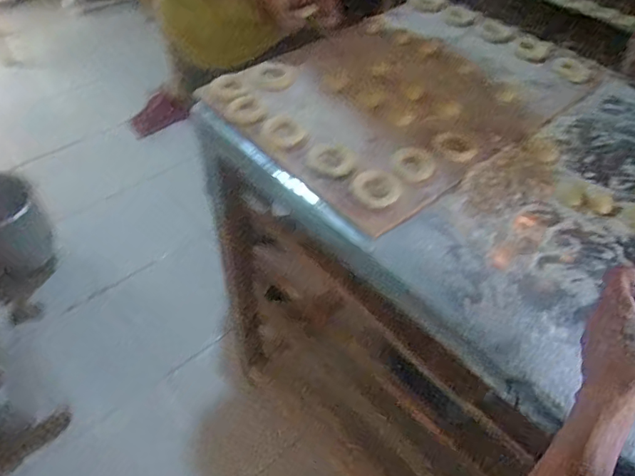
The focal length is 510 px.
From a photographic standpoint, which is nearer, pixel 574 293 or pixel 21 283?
pixel 574 293

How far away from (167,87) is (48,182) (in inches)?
20.73

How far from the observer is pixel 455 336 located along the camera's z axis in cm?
55.4

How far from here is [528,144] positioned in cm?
77.4

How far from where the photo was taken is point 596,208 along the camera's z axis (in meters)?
0.686

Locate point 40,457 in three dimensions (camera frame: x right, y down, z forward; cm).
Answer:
(-67.7, 54.0, 128.2)

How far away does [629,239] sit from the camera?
0.649 meters

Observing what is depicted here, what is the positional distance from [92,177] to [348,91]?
1.266 m

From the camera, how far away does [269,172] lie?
744 mm

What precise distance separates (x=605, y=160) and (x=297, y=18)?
0.626 m

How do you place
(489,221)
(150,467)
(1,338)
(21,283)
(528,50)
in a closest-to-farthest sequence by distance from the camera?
(489,221)
(528,50)
(150,467)
(1,338)
(21,283)

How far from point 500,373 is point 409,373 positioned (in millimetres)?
315

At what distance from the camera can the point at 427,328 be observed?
0.582 metres

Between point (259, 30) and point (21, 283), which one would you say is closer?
point (259, 30)

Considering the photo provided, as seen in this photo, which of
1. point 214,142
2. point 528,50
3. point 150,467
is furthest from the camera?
point 150,467

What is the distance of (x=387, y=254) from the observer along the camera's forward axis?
0.616 meters

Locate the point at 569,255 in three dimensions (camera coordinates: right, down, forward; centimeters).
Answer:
(32.0, 2.2, 62.7)

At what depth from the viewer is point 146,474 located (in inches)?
50.88

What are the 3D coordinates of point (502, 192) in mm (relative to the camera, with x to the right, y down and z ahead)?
(262, -64, 702)

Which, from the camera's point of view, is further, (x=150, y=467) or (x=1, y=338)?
(x=1, y=338)

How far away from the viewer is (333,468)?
119.2cm

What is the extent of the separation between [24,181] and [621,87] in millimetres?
1778

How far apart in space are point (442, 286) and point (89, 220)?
1.595 meters
